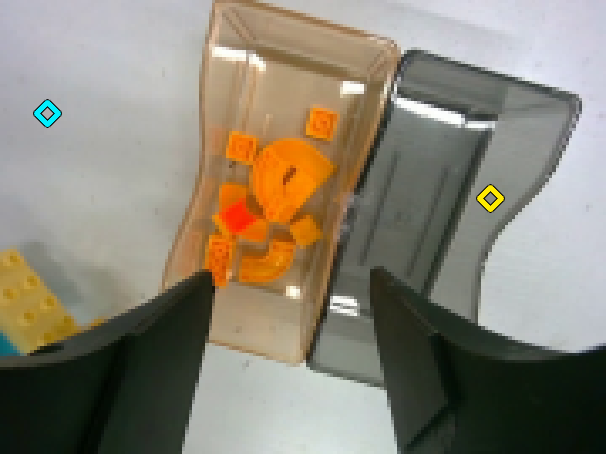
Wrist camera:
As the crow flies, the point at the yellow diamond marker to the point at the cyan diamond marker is 28 cm.
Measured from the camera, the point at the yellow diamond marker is 23 cm away.
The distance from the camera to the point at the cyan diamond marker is 23 cm.
